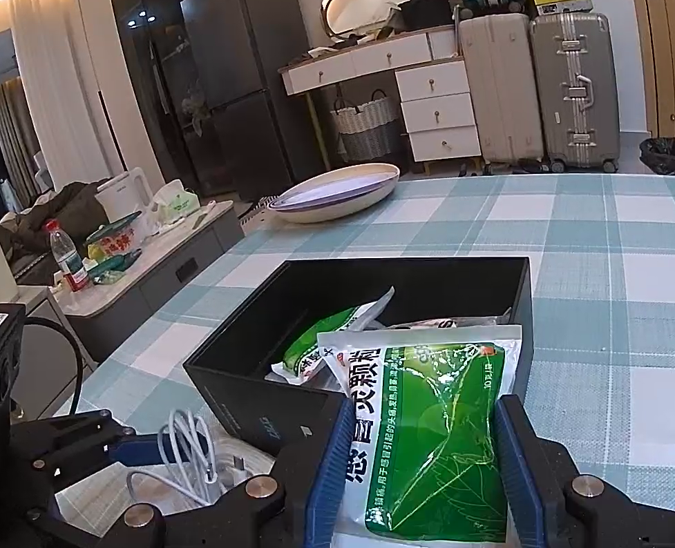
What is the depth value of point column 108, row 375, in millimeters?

About 410 mm.

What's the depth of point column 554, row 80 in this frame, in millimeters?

About 1486 mm.

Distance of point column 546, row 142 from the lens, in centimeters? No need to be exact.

About 168 cm.

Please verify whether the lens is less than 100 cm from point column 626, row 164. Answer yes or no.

No.

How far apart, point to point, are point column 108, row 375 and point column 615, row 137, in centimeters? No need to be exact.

About 190 cm.

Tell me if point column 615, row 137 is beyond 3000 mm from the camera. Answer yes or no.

No.

